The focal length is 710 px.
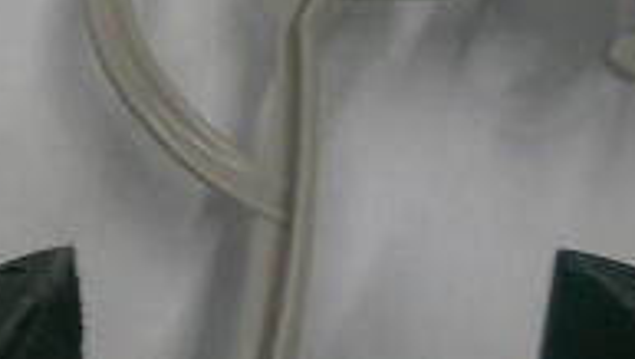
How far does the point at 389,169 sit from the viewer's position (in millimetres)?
159

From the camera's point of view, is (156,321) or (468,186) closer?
(156,321)

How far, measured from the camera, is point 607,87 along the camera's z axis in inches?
7.46

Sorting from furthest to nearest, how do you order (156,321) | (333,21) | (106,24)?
(333,21) > (106,24) > (156,321)

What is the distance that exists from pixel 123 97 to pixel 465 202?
7.7 centimetres

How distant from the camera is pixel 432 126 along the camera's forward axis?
0.555 feet

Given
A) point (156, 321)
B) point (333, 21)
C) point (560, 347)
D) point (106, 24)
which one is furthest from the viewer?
point (333, 21)

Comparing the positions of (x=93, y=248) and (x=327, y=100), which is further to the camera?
(x=327, y=100)

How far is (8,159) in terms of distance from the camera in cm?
14.0

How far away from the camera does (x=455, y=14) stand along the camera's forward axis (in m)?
0.192

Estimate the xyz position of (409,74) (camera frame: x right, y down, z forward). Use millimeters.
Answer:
(22, -25, 177)

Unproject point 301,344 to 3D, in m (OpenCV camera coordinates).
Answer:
(-0.003, 0.031, 0.132)

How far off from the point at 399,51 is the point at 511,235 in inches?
2.11

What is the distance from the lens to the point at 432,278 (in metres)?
0.146

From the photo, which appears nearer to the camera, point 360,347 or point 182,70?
point 360,347

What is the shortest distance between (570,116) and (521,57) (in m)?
0.020

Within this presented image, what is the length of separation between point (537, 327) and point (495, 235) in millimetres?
22

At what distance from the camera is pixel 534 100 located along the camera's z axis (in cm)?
18.1

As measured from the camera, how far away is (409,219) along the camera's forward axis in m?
0.153

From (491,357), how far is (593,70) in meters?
0.089

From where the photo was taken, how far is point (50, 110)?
0.149 m

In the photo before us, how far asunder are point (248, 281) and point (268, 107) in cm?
4.4

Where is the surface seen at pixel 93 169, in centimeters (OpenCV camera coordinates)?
(-4.6, -0.2, 14.3)
